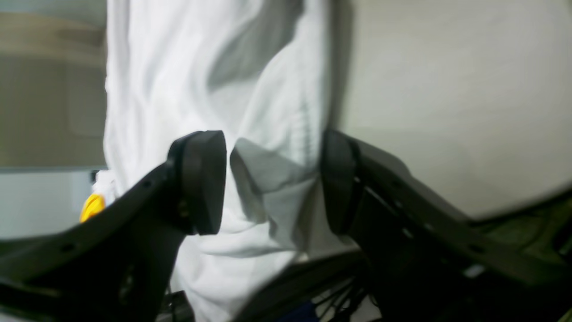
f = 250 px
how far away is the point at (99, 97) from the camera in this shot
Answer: It's 71.7 centimetres away.
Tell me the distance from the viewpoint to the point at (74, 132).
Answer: The point at (74, 132) sits about 64.8 centimetres away.
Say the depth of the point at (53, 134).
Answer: I'd say 61.9 centimetres.
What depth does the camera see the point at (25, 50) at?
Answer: Close to 66.1 centimetres.
